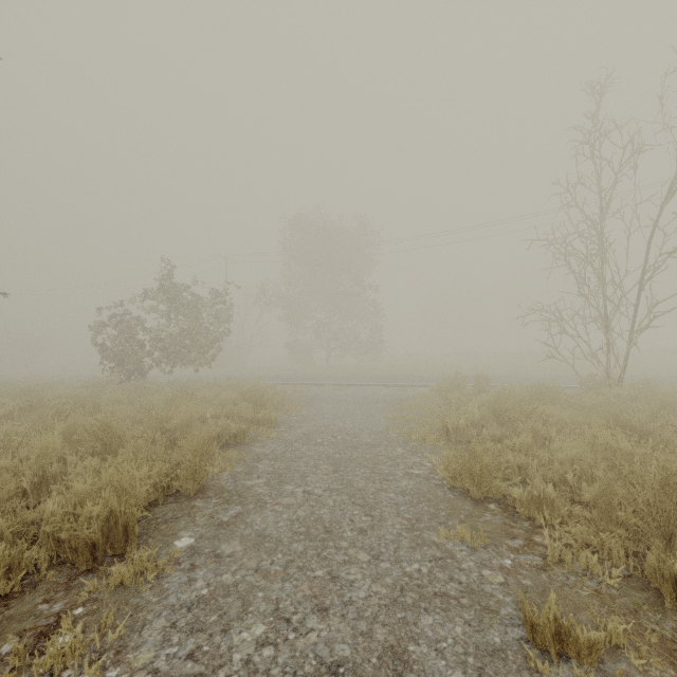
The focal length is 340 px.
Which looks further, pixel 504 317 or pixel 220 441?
pixel 504 317

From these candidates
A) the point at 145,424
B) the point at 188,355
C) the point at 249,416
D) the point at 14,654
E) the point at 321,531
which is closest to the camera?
the point at 14,654

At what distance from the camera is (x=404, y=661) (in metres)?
1.75

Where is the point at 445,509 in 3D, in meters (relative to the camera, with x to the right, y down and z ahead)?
(1.10, 1.75, 3.46)

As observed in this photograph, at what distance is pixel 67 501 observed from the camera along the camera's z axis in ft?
9.60

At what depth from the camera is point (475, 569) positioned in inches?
98.0

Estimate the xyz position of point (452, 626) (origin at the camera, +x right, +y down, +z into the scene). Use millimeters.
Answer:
(662, 1679, 1972)

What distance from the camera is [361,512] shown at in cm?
343

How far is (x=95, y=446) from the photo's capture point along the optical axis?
5031 millimetres

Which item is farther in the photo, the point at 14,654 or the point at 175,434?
the point at 175,434

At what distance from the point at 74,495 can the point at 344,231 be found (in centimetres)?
2961

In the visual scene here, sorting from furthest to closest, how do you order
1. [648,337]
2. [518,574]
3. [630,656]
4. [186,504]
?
[648,337] → [186,504] → [518,574] → [630,656]

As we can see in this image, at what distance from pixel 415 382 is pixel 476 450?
36.3 feet

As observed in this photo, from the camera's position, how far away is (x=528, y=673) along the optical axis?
168 centimetres

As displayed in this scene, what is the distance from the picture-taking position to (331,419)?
8.54 m

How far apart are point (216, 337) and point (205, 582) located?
52.3ft

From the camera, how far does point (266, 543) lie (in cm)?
290

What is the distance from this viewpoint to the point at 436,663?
1739 millimetres

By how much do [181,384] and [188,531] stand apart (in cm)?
1170

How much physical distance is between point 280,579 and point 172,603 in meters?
0.70

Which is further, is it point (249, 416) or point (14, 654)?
point (249, 416)
